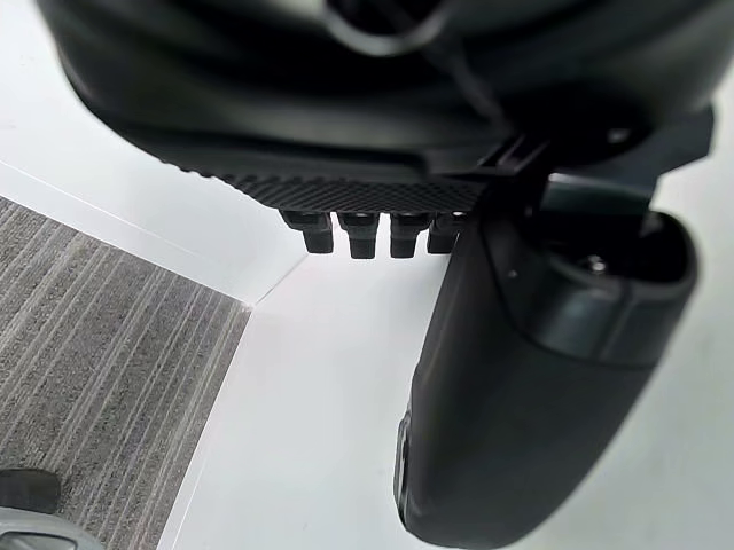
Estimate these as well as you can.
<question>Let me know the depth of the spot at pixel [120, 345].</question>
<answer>0.555 m</answer>
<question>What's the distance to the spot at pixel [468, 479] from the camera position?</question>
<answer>0.065 m</answer>
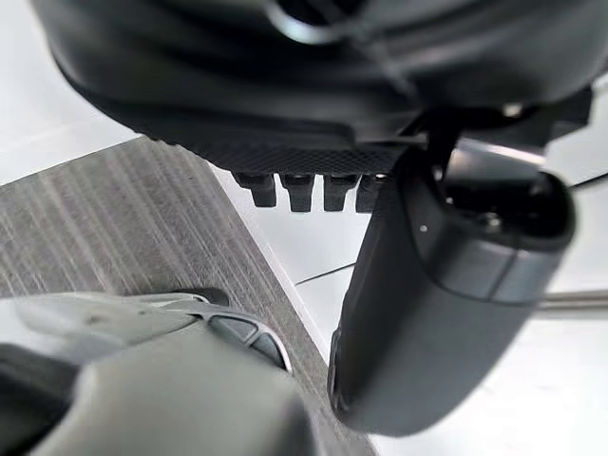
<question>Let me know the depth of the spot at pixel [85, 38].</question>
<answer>0.042 m</answer>
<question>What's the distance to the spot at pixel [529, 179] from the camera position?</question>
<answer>0.044 m</answer>
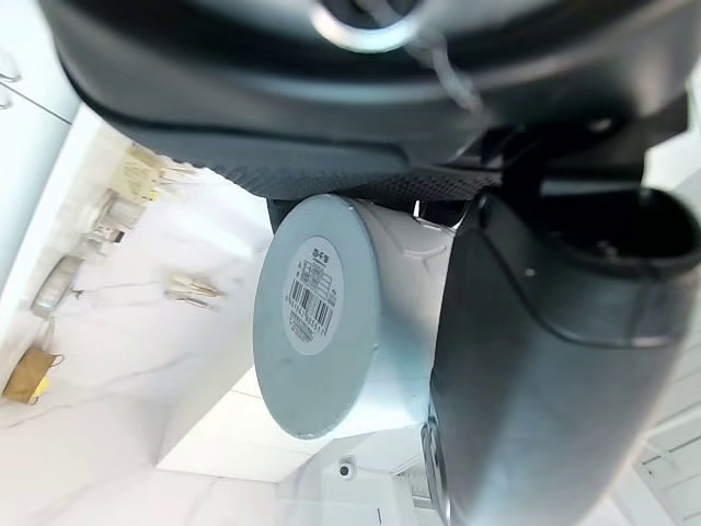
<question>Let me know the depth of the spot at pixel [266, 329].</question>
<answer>0.105 m</answer>
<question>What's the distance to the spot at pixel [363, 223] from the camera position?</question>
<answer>0.076 m</answer>
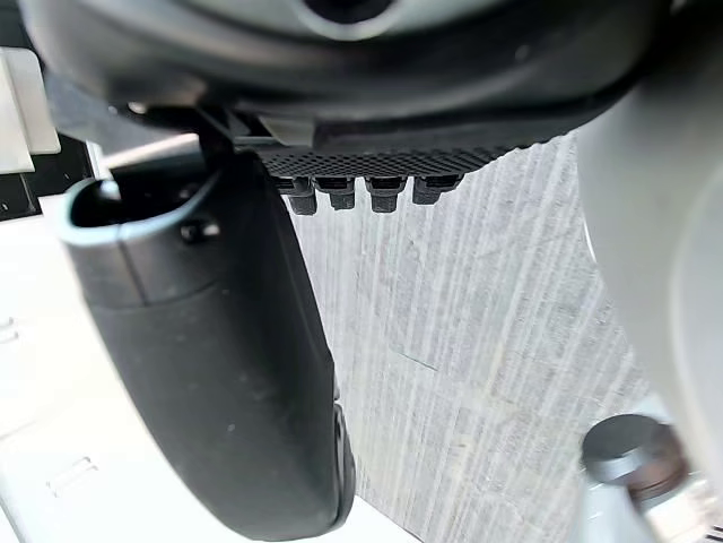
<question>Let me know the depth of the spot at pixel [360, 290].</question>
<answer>1.006 m</answer>
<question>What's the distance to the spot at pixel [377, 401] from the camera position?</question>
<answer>1.086 m</answer>
